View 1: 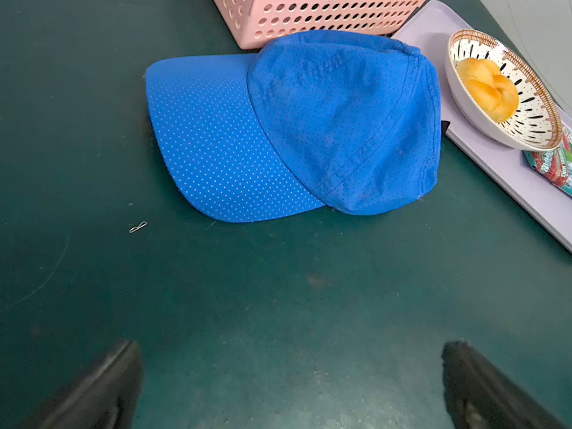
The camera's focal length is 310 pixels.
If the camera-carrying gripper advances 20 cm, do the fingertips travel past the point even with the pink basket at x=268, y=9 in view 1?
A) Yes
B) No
B)

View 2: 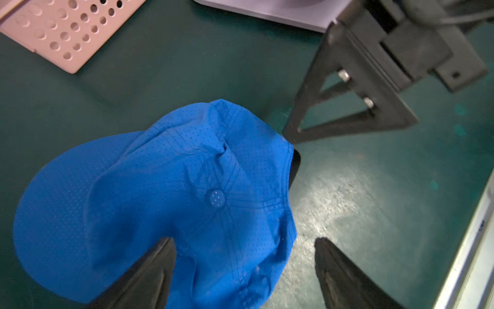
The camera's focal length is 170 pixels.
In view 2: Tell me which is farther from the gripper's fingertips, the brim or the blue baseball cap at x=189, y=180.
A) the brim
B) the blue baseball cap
A)

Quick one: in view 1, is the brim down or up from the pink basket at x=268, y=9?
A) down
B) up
A)

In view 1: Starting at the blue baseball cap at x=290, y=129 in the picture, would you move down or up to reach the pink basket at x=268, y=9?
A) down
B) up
B)

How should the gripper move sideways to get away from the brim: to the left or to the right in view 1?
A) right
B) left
A)

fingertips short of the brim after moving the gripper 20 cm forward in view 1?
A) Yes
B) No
B)

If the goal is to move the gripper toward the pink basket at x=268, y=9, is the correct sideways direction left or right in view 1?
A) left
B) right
A)

